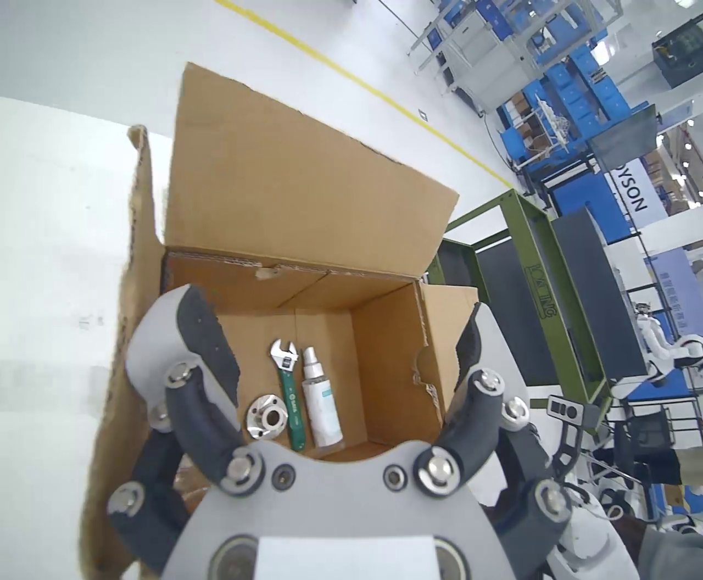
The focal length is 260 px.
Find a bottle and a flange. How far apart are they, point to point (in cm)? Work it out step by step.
Bottle: pixel (319, 403), depth ≈ 34.9 cm
Flange: pixel (264, 418), depth ≈ 32.8 cm
Gap in the image plane ≈ 6.9 cm
Depth gap = 34.9 - 32.8 = 2.1 cm
Straight-line distance = √(gap in the image plane² + depth gap²) = √(6.9² + 2.1²) = 7.2 cm
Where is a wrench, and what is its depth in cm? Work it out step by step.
Position in the image: (288, 392)
Edge pixels: (280, 340), (305, 447)
Size in pixels = √((305 - 280)² + (447 - 340)²) = 110 px
Actual size ≈ 15.1 cm
Distance = focal length · actual size / size in pixels = 260 · 15.1 / 110 = 35.7 cm
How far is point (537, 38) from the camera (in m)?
3.227
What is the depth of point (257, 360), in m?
0.360
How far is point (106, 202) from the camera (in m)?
0.311
